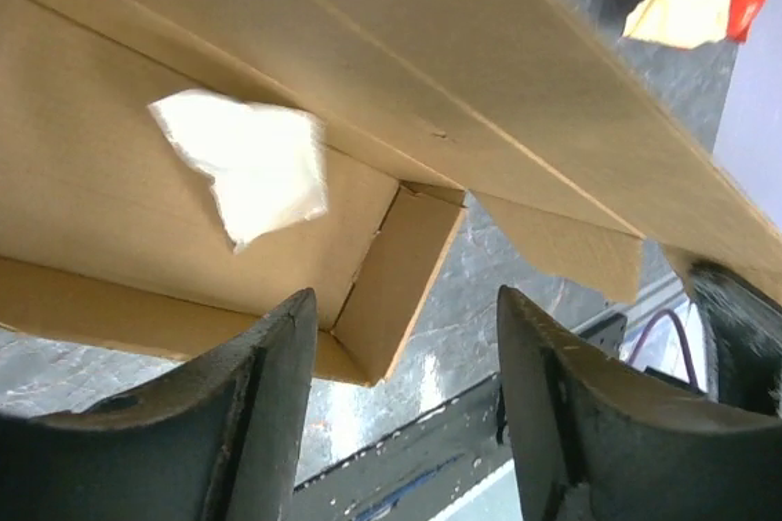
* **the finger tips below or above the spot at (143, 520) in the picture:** above
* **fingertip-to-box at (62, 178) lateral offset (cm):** left 12.9
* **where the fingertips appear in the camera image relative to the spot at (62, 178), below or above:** below
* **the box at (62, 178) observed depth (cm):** 20.1
